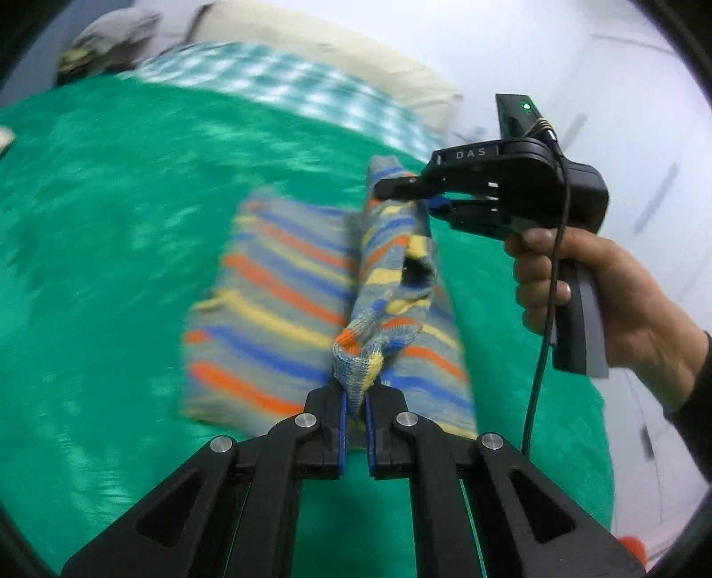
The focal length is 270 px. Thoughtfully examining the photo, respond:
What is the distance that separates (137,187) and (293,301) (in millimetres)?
224

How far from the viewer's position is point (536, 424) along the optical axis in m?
0.247

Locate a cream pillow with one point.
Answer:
[311, 35]

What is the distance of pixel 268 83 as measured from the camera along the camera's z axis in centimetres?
84.7

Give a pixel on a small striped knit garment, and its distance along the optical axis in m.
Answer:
[276, 307], 0.164 m

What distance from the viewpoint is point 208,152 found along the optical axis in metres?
0.310

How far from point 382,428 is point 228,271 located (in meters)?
0.154

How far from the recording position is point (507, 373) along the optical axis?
0.923 feet

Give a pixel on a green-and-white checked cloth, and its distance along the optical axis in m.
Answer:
[289, 89], 0.878 m

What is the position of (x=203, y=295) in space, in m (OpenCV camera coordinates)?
(-0.107, 0.001, 0.178)

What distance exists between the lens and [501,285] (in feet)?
1.457

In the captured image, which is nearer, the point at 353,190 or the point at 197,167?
the point at 197,167

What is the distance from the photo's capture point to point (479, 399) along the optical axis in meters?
0.232

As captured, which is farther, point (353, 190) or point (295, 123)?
point (295, 123)

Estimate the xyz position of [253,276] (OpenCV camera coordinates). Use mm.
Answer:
(-67, -12, 179)

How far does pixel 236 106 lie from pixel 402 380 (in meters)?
0.732

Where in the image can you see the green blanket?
(111, 214)

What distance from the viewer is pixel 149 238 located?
18.1 cm

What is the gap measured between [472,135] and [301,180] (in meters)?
1.690

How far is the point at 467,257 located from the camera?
1.475 feet

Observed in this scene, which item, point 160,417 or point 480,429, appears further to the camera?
point 480,429
